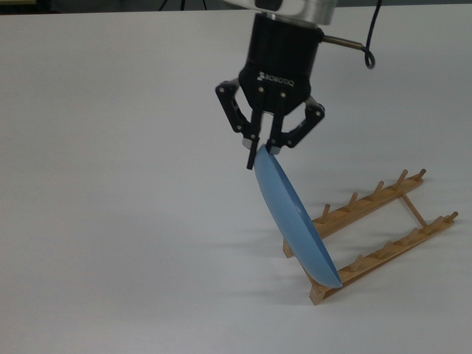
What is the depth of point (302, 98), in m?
0.511
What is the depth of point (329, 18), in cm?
47.6
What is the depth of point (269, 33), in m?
0.467
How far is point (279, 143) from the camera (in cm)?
53.7
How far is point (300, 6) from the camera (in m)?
0.444
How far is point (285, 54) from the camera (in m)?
0.470
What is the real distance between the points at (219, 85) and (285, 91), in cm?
7.4
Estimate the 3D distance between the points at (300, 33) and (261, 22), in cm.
4.2
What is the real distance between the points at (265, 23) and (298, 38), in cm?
3.7
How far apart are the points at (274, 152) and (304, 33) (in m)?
0.142
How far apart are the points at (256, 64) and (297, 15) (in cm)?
6.5
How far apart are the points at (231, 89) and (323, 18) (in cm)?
12.9
